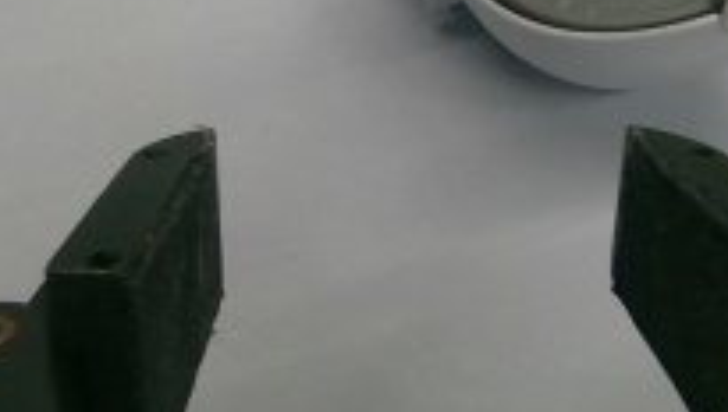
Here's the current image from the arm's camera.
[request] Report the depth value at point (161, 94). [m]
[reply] 0.183 metres
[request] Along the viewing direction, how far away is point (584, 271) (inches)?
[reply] 6.4 inches
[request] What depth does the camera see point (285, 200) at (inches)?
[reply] 6.7 inches
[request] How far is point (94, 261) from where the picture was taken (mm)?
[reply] 72 millimetres
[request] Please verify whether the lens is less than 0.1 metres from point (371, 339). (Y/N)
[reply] N
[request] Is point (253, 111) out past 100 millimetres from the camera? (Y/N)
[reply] Y
